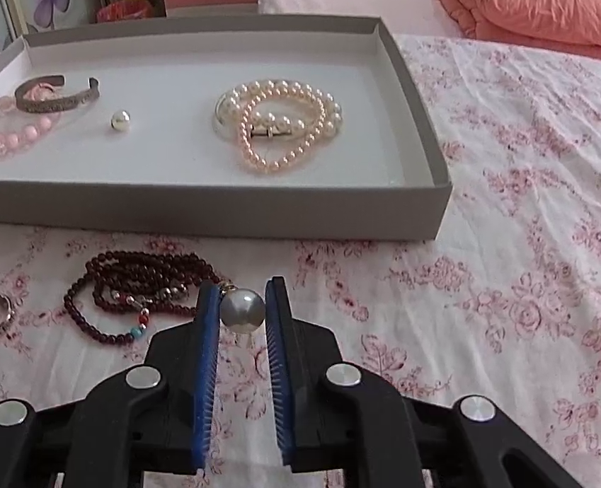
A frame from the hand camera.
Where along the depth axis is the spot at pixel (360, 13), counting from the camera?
1152 millimeters
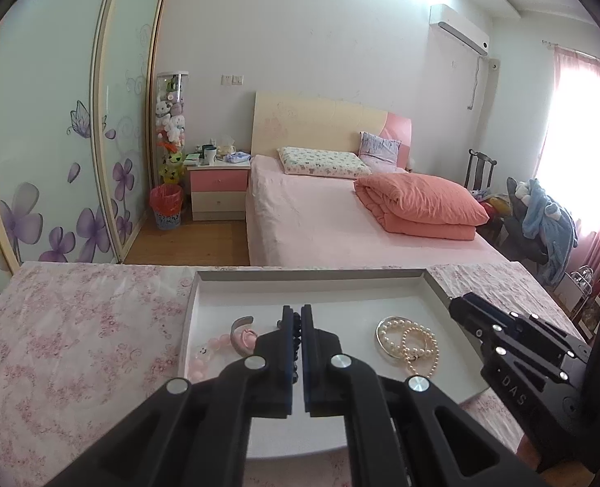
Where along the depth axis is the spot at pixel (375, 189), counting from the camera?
1337 millimeters
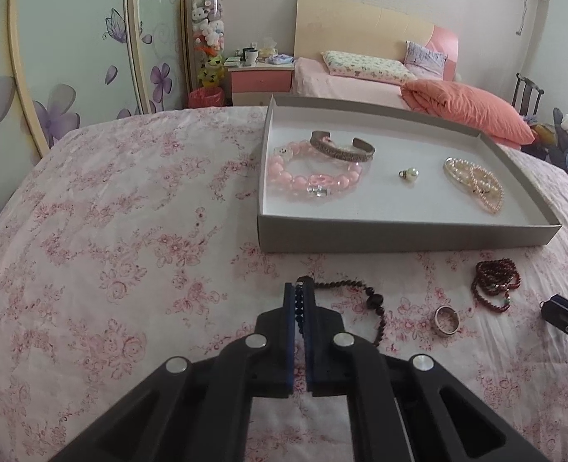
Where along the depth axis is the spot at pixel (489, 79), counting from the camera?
1676 millimeters
